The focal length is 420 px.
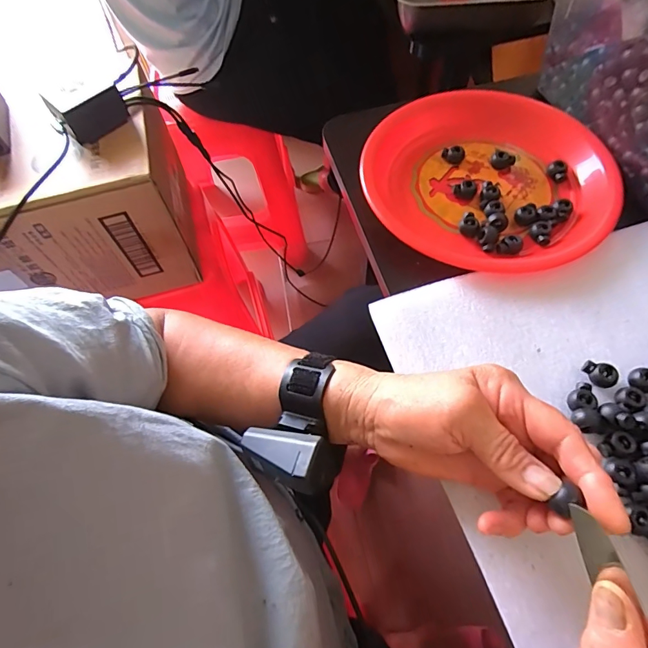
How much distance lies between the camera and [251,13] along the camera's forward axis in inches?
30.54

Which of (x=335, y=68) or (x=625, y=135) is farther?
(x=335, y=68)

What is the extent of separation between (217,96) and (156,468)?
31.64 inches

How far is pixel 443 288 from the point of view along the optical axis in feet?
1.15

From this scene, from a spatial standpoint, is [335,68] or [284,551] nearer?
[284,551]

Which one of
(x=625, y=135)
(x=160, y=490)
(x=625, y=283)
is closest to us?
(x=160, y=490)

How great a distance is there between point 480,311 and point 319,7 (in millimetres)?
752

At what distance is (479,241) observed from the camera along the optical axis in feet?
1.25

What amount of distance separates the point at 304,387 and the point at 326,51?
0.79 meters

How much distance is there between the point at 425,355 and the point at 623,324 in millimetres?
156

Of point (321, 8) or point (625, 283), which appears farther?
point (321, 8)

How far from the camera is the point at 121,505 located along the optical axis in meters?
0.21

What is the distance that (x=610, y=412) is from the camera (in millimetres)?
288

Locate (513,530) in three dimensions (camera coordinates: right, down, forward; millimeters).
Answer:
(107, 117, 241)

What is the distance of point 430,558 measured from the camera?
903 mm

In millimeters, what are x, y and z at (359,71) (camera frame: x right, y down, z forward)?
(70, -505, 838)

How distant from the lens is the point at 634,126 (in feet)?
1.23

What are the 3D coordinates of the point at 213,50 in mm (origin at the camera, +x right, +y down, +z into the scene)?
(-202, -501, 762)

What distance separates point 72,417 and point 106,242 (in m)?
0.43

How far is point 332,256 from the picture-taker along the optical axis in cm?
120.4

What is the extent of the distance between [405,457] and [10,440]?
0.21 meters

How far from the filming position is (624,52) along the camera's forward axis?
0.36 meters

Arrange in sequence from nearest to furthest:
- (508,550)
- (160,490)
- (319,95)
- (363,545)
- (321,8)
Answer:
(160,490)
(508,550)
(321,8)
(319,95)
(363,545)
